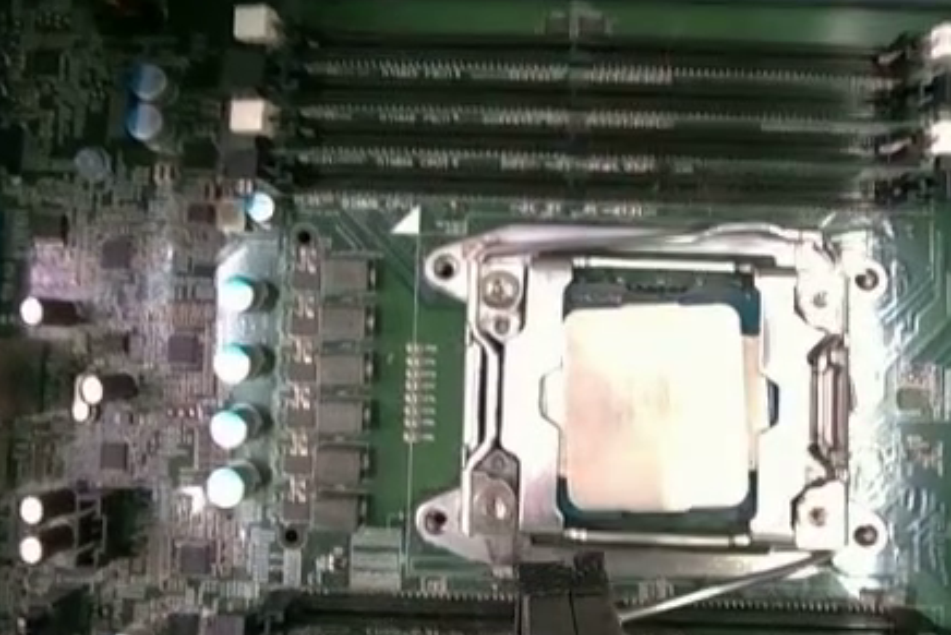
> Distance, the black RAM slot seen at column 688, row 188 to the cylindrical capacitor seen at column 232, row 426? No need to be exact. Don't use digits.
eleven centimetres
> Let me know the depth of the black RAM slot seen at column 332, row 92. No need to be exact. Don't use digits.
nineteen centimetres
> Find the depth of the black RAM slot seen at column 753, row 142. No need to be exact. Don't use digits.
nineteen centimetres
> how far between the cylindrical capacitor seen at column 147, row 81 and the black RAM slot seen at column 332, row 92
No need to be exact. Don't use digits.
four centimetres
